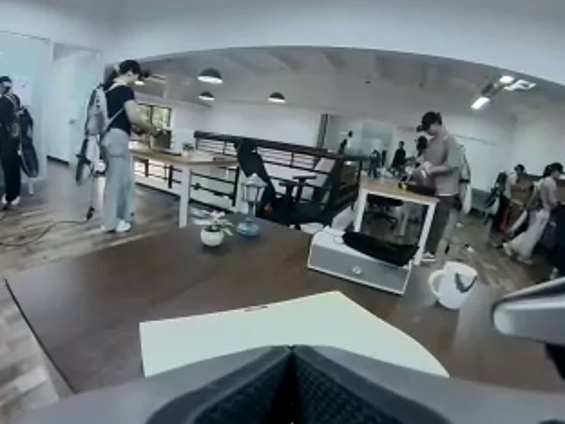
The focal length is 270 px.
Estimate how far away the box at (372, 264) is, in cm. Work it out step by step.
Actual size ≈ 24.5 cm
Edge pixels: (311, 246), (408, 275)
Size in pixels = √((408 - 311)² + (275 - 246)²) = 101 px
Depth = focal length × actual size / size in pixels = 270 × 24.5 / 101 = 65.5 cm
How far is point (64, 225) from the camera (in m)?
2.360
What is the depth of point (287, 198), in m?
2.250
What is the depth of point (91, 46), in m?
3.788
